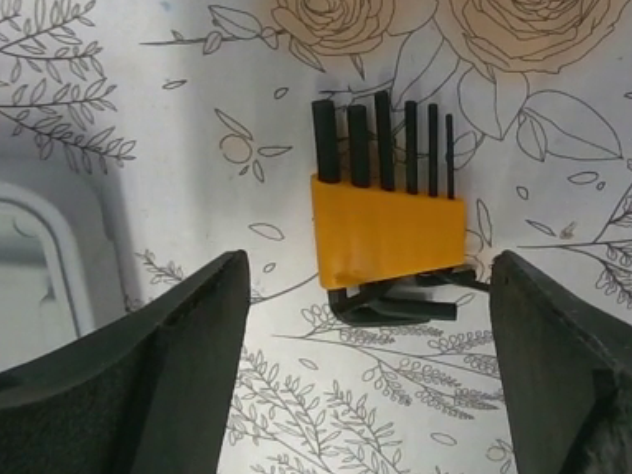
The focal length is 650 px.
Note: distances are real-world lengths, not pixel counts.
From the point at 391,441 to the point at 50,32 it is 15 centimeters.
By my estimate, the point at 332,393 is 19 centimeters from the camera.
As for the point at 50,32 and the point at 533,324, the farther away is the point at 50,32.
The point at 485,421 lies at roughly 19 centimeters from the camera.
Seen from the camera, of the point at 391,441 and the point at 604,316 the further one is the point at 391,441.
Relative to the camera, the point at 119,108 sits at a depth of 16 centimeters.
